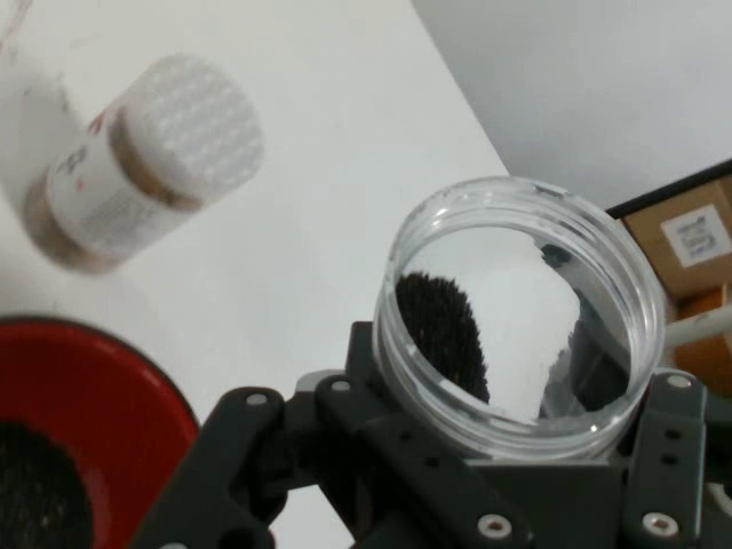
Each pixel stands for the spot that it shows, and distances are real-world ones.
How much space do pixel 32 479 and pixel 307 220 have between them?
274mm

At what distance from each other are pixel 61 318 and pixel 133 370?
0.04 metres

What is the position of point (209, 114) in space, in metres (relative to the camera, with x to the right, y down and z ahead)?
(-0.072, -0.073, 0.318)

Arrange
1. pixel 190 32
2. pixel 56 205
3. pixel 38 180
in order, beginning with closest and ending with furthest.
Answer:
1. pixel 56 205
2. pixel 38 180
3. pixel 190 32

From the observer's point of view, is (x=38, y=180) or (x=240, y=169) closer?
(x=240, y=169)

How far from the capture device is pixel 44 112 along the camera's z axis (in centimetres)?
39.3

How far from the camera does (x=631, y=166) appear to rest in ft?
3.85

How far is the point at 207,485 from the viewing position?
0.367 feet

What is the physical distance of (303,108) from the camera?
0.57 meters

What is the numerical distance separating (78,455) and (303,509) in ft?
0.51

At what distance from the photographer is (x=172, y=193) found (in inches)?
12.22

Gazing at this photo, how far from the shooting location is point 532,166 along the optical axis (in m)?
1.21

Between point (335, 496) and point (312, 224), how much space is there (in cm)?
40.2

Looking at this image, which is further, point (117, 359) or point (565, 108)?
point (565, 108)

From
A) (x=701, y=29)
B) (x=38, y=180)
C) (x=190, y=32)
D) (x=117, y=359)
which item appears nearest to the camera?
(x=117, y=359)

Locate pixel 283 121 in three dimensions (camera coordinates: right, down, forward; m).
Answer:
(-0.066, -0.120, 0.546)

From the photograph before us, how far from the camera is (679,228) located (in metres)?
1.30

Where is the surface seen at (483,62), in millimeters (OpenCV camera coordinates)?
(188, -342, 1122)

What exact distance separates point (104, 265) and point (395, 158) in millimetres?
339

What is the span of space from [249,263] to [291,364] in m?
0.07

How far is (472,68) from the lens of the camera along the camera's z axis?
3.724 ft

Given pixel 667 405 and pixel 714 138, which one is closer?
pixel 667 405

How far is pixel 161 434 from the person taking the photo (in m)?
0.33
